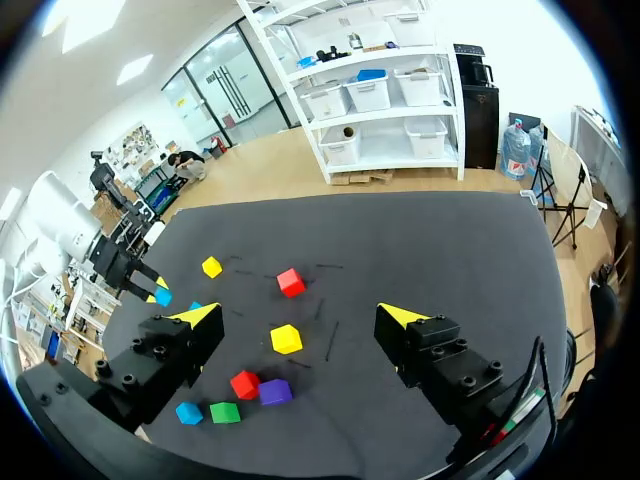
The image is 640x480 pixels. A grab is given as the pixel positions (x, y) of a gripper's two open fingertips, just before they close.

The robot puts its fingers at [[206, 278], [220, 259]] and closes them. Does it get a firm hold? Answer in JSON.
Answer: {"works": true}

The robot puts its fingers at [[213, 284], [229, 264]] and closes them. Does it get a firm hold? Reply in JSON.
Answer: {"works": false, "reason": "misses"}

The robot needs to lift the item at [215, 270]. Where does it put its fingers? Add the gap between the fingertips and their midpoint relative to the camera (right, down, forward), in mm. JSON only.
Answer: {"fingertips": [[204, 274], [226, 263]], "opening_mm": 68, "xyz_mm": [-205, 81, 440]}

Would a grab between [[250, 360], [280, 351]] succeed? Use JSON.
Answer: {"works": false, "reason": "finger_hits_object"}

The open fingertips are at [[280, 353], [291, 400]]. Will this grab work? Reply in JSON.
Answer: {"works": false, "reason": "finger_hits_object"}

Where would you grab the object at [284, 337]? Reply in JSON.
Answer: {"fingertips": [[284, 320], [295, 364]]}

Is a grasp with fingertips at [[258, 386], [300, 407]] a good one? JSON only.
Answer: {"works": false, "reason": "blocked"}

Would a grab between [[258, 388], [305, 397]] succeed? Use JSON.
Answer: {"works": false, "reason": "blocked"}

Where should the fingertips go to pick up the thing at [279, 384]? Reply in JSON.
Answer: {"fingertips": [[269, 370], [291, 417]]}

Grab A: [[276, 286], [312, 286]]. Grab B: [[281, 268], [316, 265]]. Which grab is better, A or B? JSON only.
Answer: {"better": "A", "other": "misses"}

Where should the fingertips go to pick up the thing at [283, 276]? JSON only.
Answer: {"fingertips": [[279, 293], [308, 278]]}

